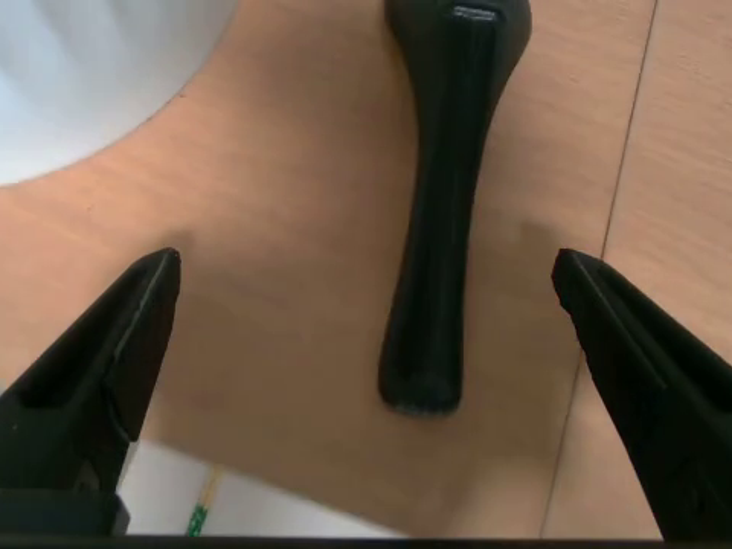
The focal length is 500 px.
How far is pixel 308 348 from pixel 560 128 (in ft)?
0.355

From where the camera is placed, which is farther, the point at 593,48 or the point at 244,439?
the point at 593,48

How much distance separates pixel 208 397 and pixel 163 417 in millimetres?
12

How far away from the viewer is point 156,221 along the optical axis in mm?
136

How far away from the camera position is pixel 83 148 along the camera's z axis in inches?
5.55

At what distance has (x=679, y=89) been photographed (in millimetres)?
176

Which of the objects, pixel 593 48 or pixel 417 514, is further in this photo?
pixel 593 48

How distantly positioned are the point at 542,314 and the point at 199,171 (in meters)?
0.107

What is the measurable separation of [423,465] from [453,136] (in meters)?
0.092

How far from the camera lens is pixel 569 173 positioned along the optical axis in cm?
16.0

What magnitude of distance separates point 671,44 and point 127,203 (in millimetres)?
191

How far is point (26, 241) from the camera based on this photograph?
0.129 meters

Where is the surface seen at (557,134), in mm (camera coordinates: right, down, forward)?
(61, -45, 164)

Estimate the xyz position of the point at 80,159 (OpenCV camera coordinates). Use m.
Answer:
(-0.084, -0.034, 0.140)

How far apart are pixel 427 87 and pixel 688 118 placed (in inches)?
3.59

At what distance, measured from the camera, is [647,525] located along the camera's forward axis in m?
0.133

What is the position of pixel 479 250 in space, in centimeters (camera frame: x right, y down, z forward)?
(3.3, -0.7, 14.8)

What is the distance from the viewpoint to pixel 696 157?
168 mm

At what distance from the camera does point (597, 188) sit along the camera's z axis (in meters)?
0.159

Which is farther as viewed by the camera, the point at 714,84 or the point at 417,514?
the point at 714,84

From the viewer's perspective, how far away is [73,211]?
13.4 centimetres
